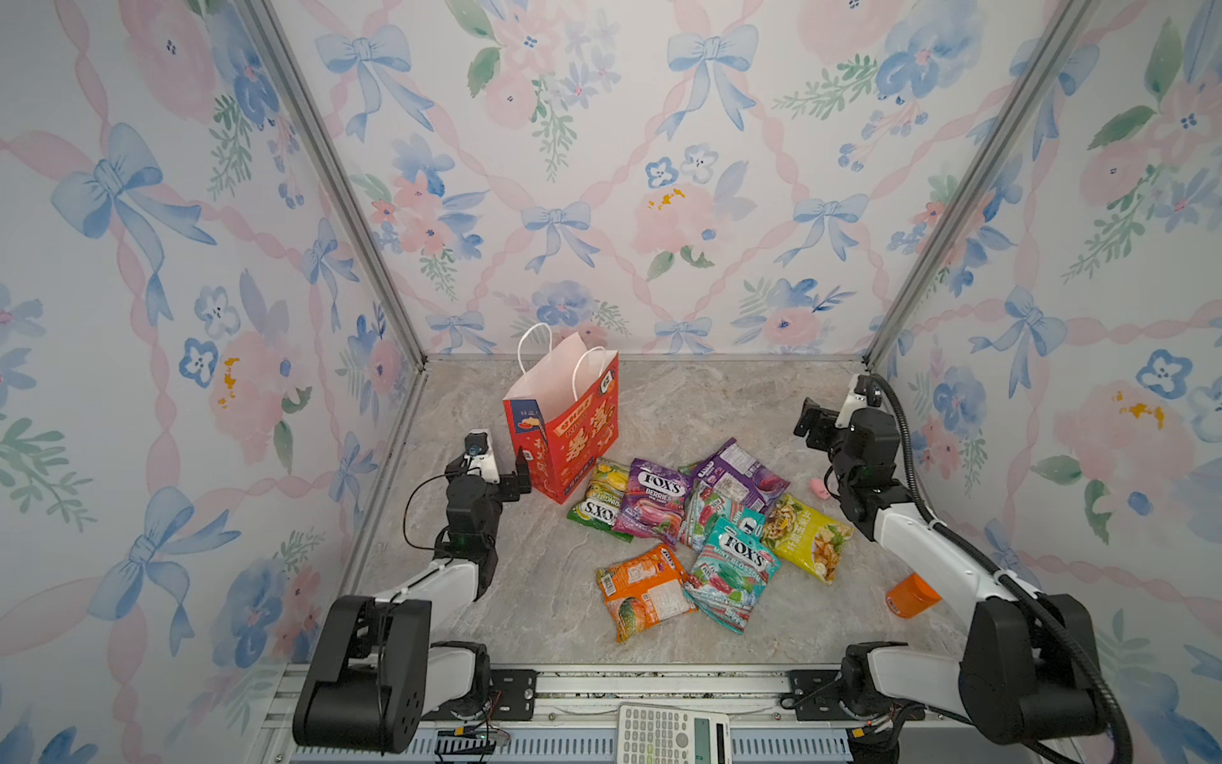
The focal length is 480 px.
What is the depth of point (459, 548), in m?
0.70
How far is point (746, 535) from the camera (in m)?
0.90
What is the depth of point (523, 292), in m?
1.12
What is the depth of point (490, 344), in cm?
124.8
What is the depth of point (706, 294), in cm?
112.9
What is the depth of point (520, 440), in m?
0.89
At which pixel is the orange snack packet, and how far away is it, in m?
(641, 590), 0.833 m
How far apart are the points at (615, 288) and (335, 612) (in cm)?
86.0
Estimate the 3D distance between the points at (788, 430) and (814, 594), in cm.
37.1
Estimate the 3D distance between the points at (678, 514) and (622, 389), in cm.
36.7
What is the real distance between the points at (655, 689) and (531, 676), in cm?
20.3
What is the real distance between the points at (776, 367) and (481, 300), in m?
0.75
